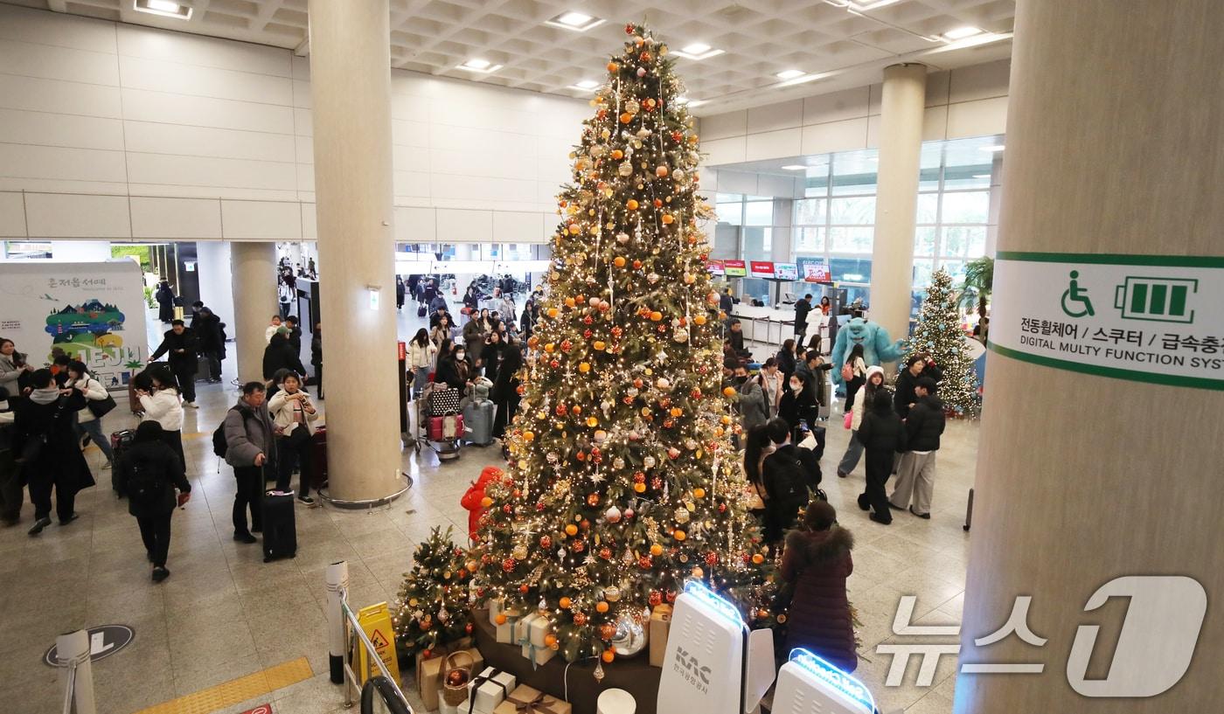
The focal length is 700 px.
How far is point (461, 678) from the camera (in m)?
4.363
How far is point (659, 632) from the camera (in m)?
4.234
